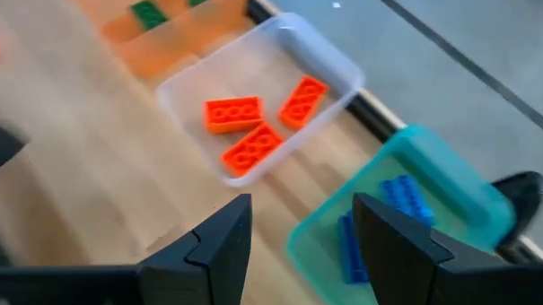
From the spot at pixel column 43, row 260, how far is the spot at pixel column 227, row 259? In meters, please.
0.30
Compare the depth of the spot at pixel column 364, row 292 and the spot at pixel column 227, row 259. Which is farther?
spot at pixel column 364, row 292
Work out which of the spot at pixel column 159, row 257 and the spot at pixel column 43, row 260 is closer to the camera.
spot at pixel column 159, row 257
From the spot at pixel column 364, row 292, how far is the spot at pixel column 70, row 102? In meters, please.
0.39
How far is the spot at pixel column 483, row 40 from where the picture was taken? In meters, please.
1.63
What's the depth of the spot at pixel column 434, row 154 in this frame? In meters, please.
0.30
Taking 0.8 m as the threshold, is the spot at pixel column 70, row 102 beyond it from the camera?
No
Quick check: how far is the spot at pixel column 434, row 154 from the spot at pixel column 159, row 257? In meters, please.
0.30
